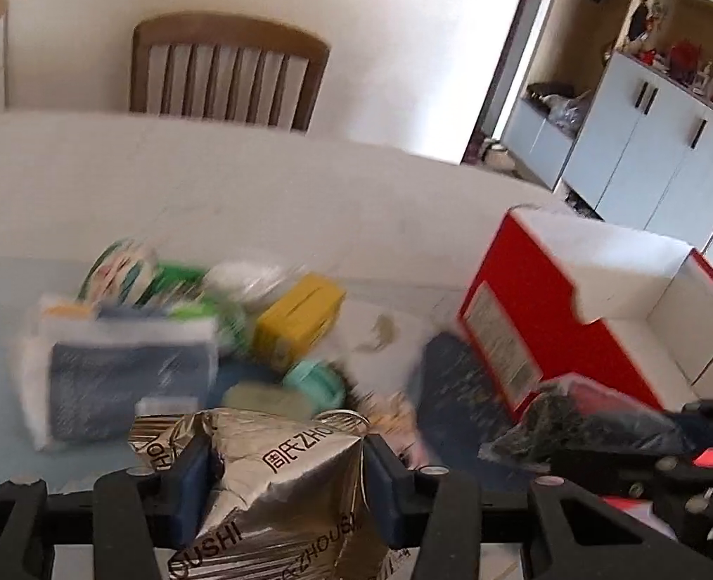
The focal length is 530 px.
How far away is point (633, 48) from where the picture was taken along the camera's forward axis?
7.472ft

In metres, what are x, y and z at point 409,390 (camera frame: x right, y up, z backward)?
(0.038, -0.070, -0.364)

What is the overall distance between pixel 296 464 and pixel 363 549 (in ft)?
0.102

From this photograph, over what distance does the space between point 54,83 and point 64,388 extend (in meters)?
1.156

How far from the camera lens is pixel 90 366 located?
244mm

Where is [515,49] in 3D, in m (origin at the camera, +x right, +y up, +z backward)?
(1.026, 1.489, -2.943)

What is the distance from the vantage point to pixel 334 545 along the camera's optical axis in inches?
5.11

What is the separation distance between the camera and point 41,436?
23.5 centimetres

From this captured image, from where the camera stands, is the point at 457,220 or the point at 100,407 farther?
the point at 457,220

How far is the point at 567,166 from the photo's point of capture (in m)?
2.699

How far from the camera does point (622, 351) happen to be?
28.2 centimetres

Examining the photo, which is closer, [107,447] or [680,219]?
[107,447]

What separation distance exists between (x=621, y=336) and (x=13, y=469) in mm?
548

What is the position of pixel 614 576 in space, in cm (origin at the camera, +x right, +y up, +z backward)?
(3.7, -3.8, -5.9)

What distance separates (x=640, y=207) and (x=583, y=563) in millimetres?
2575

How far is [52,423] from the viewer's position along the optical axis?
23.7 centimetres

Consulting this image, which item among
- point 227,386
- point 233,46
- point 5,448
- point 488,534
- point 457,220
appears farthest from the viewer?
point 233,46

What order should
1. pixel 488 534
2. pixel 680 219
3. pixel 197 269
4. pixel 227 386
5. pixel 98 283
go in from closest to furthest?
1. pixel 488 534
2. pixel 98 283
3. pixel 227 386
4. pixel 197 269
5. pixel 680 219

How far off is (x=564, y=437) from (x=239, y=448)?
11.7 centimetres

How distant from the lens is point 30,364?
8.95 inches

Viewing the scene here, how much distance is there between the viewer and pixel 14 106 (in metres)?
1.057

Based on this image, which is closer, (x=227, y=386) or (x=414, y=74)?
(x=227, y=386)

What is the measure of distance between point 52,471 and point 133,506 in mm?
205
